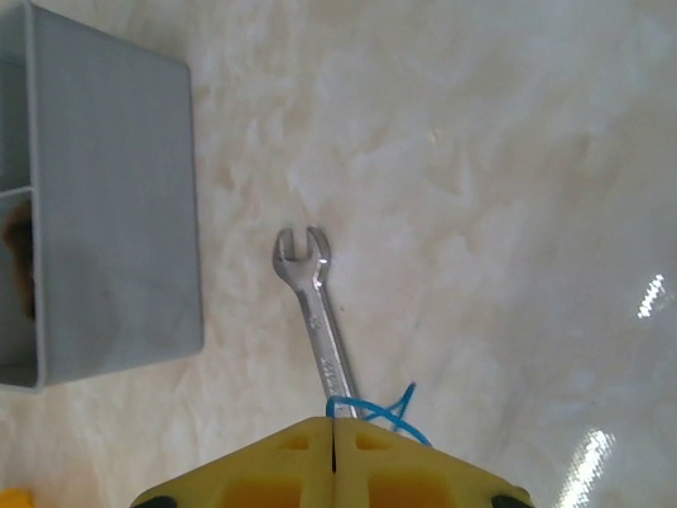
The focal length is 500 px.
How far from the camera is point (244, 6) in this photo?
233 mm

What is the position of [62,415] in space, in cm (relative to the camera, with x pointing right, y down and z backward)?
(-18.7, 10.9, -33.0)

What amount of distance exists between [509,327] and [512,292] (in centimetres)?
1.2

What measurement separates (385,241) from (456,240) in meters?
0.028

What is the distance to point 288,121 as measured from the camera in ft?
0.712

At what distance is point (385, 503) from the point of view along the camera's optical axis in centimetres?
7.2

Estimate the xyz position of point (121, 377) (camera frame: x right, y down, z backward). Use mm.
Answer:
(-128, 73, -290)

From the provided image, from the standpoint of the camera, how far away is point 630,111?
144 mm

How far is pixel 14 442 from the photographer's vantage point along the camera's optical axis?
37.1cm

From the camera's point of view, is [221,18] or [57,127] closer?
[57,127]

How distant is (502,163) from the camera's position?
165mm

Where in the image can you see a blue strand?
[375,410]

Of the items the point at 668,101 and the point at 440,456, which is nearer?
the point at 440,456

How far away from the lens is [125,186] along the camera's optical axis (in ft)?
0.706

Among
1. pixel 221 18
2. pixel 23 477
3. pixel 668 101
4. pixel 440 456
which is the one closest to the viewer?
pixel 440 456

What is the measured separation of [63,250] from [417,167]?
0.139m

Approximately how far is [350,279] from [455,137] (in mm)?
67

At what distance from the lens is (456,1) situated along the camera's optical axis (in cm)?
17.4
